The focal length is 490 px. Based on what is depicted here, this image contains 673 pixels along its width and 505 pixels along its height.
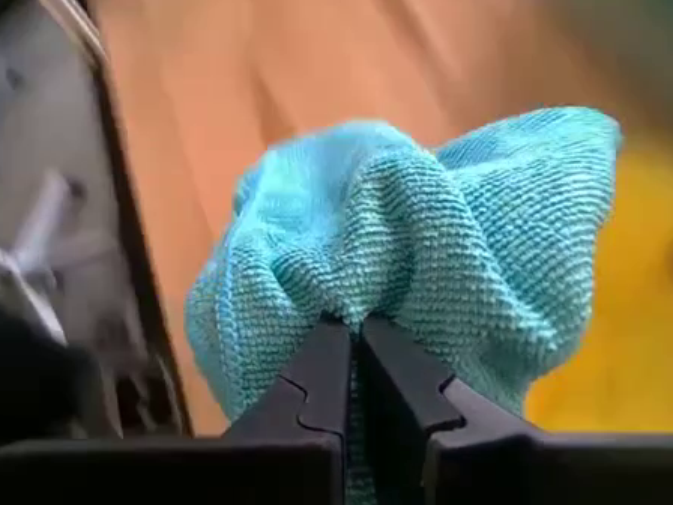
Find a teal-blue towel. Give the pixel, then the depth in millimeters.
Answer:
[425, 268], 101 millimeters

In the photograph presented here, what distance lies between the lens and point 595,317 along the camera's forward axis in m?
0.219

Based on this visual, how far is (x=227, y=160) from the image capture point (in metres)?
0.333

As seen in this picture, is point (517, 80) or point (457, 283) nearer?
point (457, 283)

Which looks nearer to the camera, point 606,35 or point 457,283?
point 457,283

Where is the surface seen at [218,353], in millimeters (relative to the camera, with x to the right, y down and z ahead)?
(-27, 23, 108)

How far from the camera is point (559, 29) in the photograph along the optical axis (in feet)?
0.846

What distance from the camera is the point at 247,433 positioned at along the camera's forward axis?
5.8 centimetres

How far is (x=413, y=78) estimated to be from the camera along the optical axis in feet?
0.940

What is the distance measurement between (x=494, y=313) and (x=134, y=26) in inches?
17.12

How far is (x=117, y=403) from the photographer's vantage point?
0.841 feet

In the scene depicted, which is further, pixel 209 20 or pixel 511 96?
pixel 209 20

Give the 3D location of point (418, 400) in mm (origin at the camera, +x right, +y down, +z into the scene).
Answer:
(11, 21, 68)

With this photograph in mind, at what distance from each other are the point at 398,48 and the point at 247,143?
0.115 metres

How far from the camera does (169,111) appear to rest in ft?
1.216

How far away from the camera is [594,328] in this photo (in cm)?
21.8

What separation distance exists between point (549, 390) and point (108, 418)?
0.217 metres

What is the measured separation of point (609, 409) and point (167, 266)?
26.9 centimetres
